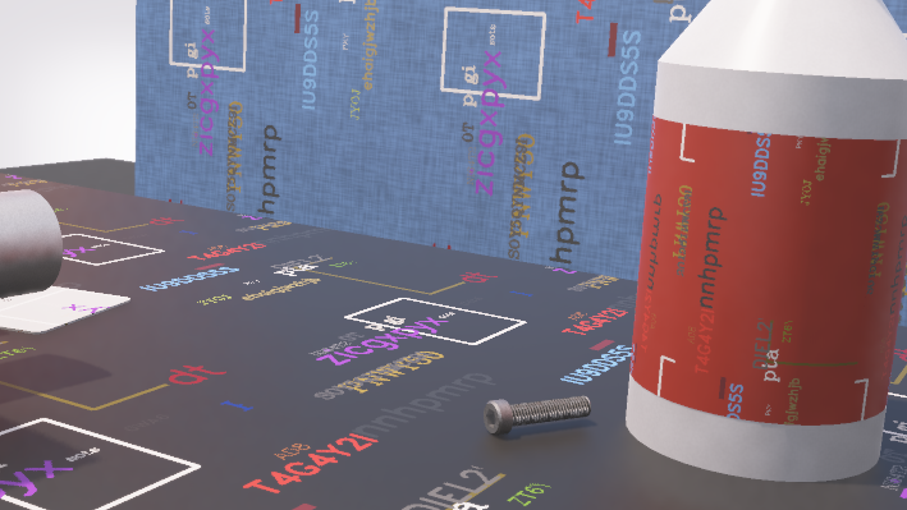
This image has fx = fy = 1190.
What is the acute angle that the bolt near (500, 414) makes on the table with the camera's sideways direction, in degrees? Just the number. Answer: 28
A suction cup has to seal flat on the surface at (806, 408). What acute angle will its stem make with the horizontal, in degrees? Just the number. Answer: 0
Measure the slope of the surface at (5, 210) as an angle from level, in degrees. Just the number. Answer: 37
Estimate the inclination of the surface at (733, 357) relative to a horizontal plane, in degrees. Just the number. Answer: 90
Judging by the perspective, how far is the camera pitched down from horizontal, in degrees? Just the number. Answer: 12
